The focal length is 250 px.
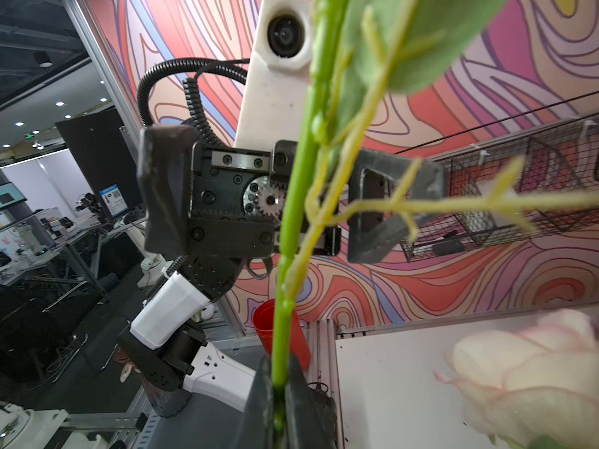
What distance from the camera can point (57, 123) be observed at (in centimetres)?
48.9

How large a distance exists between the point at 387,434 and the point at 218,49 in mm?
756

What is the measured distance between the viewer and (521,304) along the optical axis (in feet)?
2.303

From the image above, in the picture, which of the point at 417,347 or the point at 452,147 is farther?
the point at 417,347

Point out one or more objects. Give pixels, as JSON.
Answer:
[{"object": "red cup", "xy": [264, 326]}]

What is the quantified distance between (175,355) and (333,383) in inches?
15.98

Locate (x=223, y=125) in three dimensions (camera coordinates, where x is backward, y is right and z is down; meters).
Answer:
(-0.530, -0.166, -0.200)

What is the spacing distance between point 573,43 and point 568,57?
17mm

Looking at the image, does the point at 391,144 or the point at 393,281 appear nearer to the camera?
the point at 391,144

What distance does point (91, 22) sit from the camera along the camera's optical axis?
1.469 feet

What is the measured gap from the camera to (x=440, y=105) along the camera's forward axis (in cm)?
50.3

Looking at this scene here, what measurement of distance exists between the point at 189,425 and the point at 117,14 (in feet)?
2.784

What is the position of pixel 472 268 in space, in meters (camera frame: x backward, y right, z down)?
(-0.666, 0.418, 0.101)

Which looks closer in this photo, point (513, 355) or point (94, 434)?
point (513, 355)

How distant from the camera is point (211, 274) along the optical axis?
249mm

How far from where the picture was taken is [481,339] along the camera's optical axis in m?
0.152

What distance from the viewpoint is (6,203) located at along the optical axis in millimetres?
2134

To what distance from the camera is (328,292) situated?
0.721m
